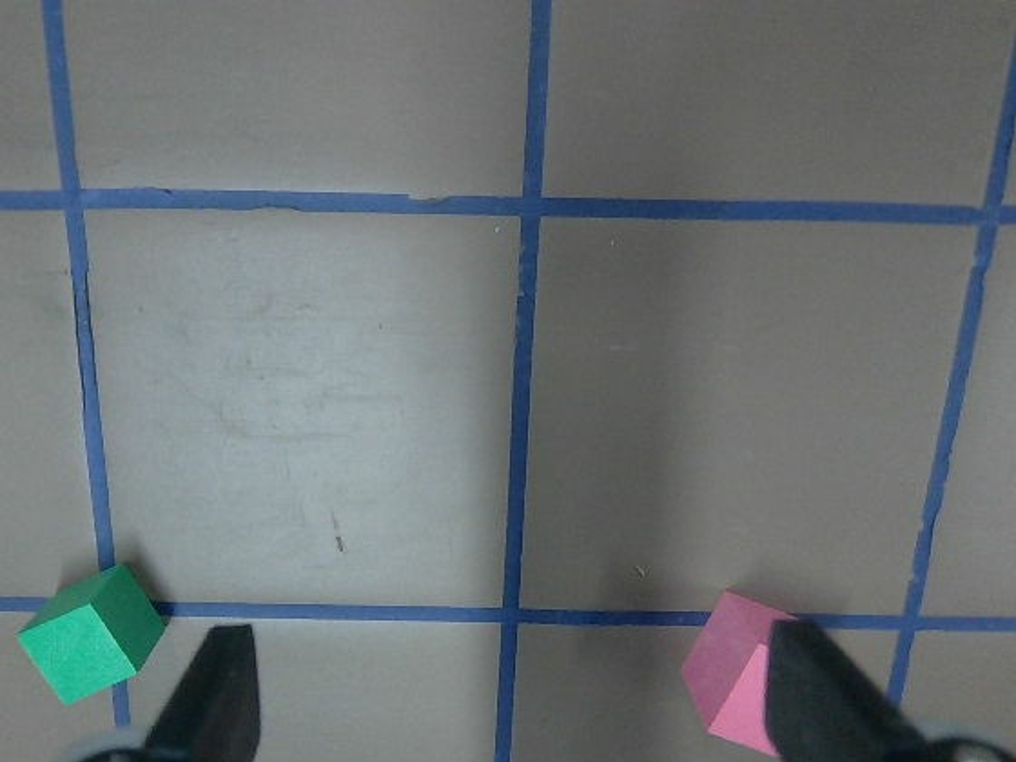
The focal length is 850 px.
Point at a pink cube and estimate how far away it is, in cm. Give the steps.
Pixel: (722, 670)
Endpoints: (727, 739), (742, 597)
Size in pixels = √((742 - 727)² + (739 - 597)²) = 143 px
Real size ≈ 8.0 cm
Depth = focal length × real size / size in pixels = 850 × 8.0 / 143 = 47.6 cm
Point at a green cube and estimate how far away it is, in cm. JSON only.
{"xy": [91, 639], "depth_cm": 45.5}
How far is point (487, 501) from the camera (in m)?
0.487
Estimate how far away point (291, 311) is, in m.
0.455
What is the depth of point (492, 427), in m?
0.474
